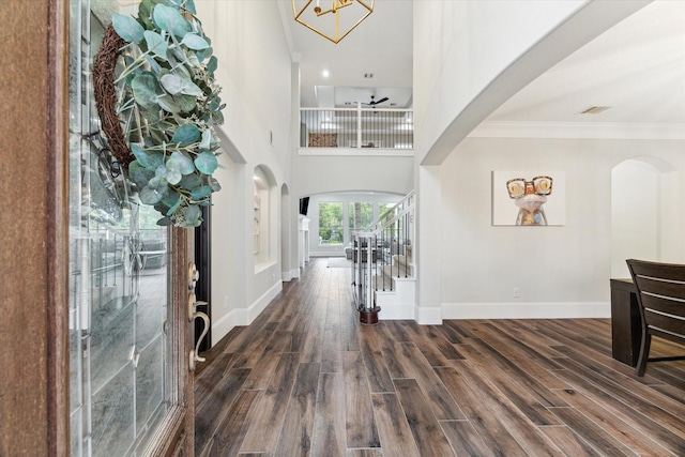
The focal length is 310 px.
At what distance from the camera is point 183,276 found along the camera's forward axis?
40.6 inches

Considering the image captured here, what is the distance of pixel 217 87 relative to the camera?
87 cm

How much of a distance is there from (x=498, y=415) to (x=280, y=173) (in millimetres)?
5101

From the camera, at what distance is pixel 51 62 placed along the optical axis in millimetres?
481

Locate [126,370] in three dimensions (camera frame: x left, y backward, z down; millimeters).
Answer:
(570, -832, 376)

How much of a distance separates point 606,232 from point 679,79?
1973mm

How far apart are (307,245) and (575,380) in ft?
33.5

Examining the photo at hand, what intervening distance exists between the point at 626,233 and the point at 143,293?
6303mm

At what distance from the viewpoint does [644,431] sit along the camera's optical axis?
75.4 inches

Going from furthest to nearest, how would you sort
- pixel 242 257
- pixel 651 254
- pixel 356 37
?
1. pixel 356 37
2. pixel 651 254
3. pixel 242 257

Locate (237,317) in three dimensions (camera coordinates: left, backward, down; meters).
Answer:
(1.29, -3.86, 1.09)

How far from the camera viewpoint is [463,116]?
2.54 meters

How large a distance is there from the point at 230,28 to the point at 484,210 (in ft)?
12.2

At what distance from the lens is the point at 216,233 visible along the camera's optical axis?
3355mm

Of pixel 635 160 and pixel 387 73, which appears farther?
pixel 387 73

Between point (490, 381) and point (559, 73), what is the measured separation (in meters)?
2.77

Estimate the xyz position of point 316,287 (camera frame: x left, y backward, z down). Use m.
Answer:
(0.55, -6.64, 1.24)

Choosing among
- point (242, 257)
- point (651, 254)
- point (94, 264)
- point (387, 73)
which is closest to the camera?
point (94, 264)

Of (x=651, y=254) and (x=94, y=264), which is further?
(x=651, y=254)

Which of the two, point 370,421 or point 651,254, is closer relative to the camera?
point 370,421

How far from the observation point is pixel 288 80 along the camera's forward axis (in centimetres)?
662

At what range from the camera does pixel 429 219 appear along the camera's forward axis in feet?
13.1

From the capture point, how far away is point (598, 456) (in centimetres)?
171
